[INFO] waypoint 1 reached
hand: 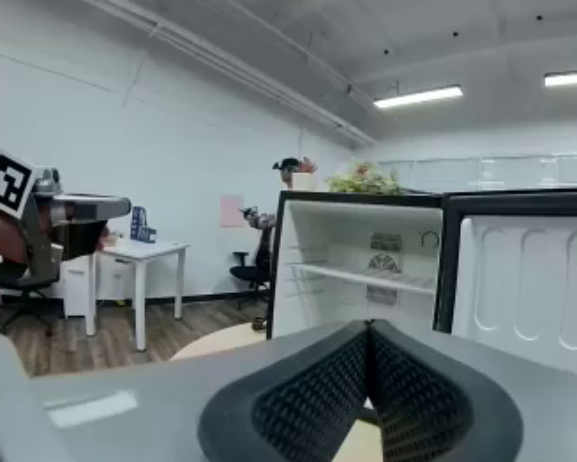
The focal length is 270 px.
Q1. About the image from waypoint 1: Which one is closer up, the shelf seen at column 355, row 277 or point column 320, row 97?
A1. shelf seen at column 355, row 277

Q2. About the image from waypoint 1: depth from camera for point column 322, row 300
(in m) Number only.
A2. 0.80

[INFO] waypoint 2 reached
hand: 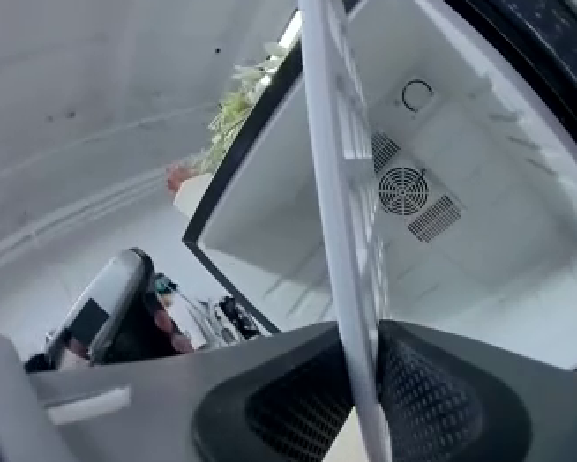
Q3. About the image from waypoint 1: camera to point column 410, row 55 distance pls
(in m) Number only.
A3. 3.20

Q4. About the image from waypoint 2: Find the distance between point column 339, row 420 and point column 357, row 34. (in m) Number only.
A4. 0.26

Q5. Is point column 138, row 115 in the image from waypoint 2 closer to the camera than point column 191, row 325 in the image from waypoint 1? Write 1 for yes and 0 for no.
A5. 0

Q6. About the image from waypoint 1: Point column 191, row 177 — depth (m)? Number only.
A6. 3.28

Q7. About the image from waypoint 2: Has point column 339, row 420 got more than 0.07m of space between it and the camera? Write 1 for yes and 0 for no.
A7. 1

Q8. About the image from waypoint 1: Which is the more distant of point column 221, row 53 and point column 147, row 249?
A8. point column 221, row 53

